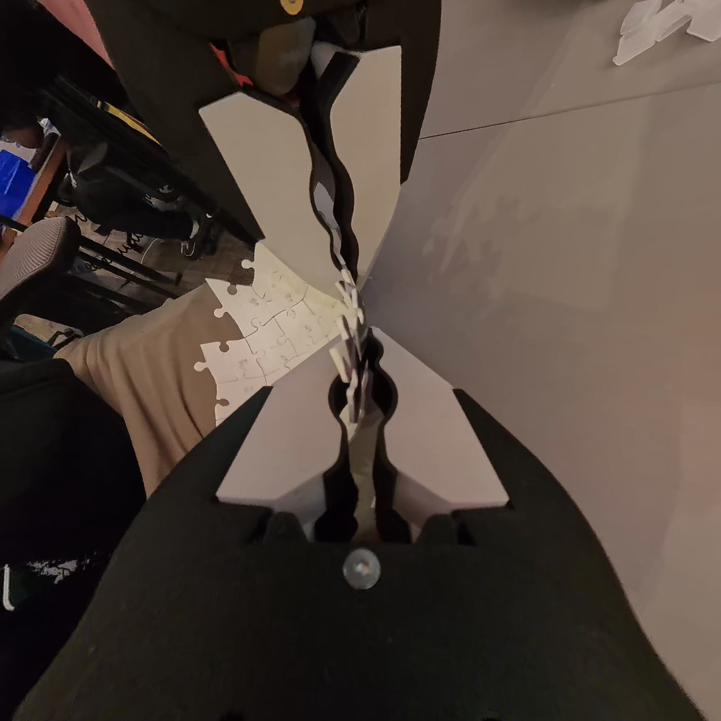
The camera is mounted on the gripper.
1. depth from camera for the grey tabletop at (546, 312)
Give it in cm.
13.6 cm or so.
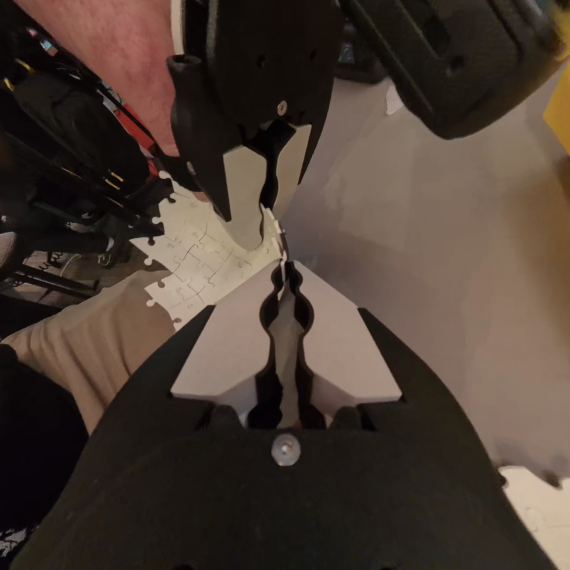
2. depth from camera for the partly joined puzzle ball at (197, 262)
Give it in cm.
20.2 cm or so.
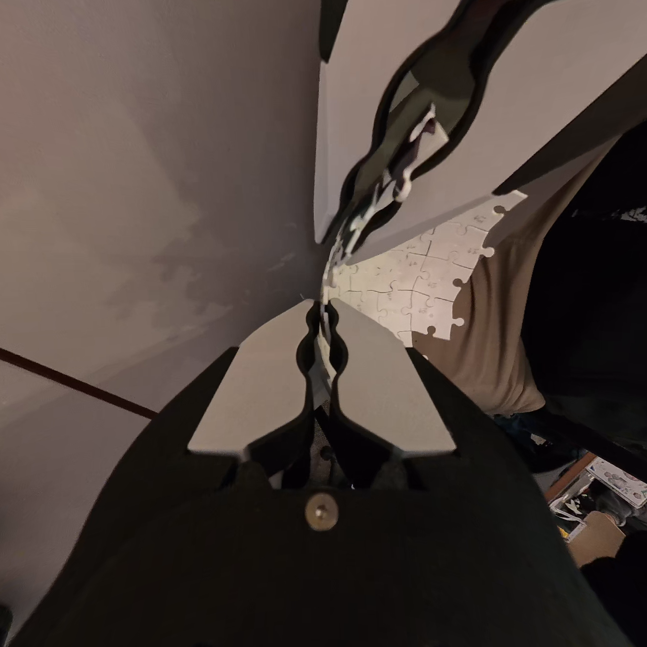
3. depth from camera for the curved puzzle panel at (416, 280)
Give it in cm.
17.6 cm or so.
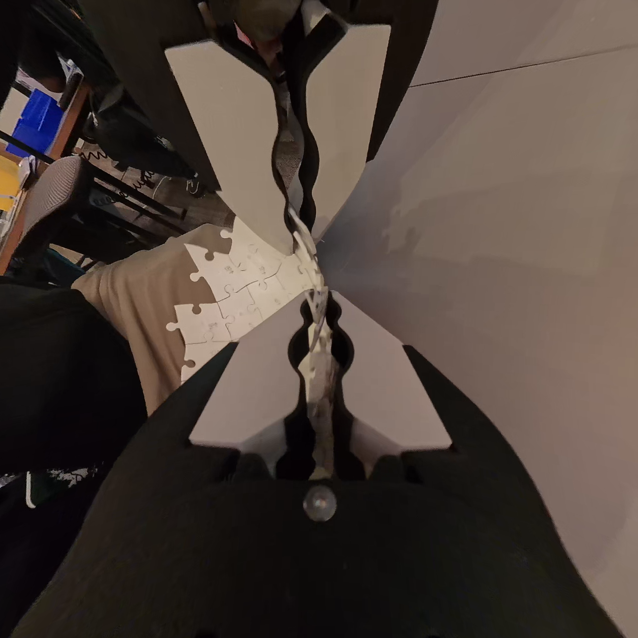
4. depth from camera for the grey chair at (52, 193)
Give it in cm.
31.6 cm or so.
